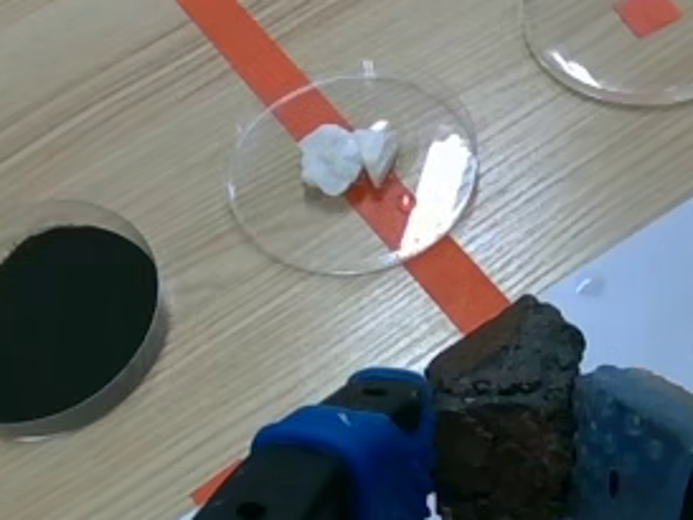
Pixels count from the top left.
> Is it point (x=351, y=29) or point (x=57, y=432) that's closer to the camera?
point (x=57, y=432)
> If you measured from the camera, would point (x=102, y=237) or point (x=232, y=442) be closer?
point (x=232, y=442)
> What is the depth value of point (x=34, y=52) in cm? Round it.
around 43cm
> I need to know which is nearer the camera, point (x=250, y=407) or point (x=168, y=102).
point (x=250, y=407)
